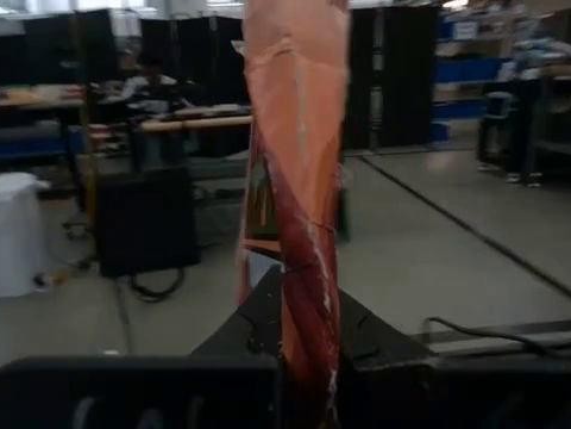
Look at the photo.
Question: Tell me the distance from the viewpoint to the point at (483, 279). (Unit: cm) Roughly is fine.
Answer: In camera coordinates, the point at (483, 279) has a depth of 216 cm.

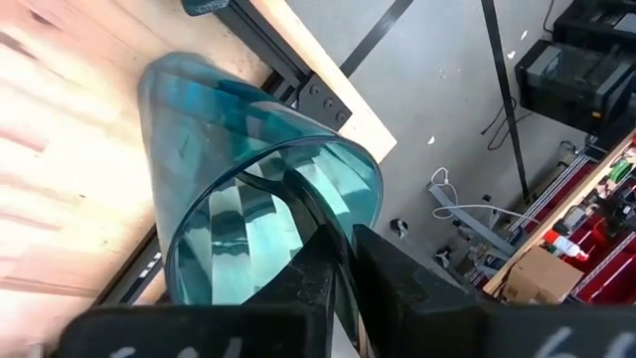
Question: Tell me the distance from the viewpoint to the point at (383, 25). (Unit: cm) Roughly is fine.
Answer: In camera coordinates, the point at (383, 25) has a depth of 132 cm.

